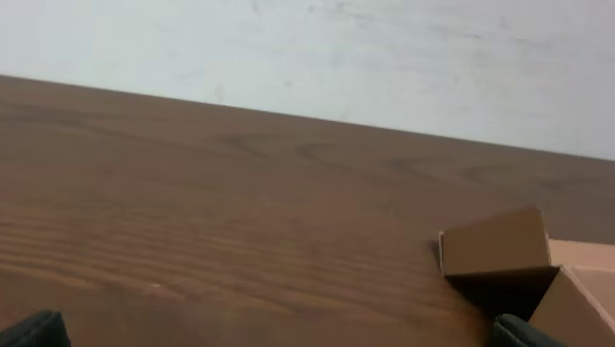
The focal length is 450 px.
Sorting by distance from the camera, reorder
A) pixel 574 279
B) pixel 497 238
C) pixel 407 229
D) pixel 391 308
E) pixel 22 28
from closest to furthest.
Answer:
pixel 574 279
pixel 497 238
pixel 391 308
pixel 407 229
pixel 22 28

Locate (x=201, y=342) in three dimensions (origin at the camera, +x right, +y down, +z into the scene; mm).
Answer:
(-69, 109, 285)

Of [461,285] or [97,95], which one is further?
[97,95]

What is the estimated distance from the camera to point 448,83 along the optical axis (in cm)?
61.2

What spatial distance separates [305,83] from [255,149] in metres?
0.135

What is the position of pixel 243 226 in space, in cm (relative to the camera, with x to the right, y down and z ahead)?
(-5.8, 4.7, 39.6)

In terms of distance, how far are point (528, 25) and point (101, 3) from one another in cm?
53.2

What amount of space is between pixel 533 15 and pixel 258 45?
1.121 ft

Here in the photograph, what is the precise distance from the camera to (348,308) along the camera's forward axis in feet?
1.099

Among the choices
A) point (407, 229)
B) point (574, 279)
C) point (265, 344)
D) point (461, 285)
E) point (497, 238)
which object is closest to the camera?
point (574, 279)

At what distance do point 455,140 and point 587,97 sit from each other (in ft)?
0.589

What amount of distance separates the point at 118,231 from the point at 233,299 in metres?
0.118

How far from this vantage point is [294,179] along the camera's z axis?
0.480 m

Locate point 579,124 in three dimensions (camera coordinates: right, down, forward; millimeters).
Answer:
(374, -68, 647)

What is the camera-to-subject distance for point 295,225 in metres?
0.412

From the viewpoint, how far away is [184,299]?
313 mm

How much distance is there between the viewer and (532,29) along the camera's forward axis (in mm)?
581

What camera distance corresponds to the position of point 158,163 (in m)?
0.461

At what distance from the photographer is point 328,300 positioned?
0.338 meters

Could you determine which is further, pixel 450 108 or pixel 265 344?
pixel 450 108

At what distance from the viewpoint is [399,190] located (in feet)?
1.637

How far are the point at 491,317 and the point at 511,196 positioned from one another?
0.219m
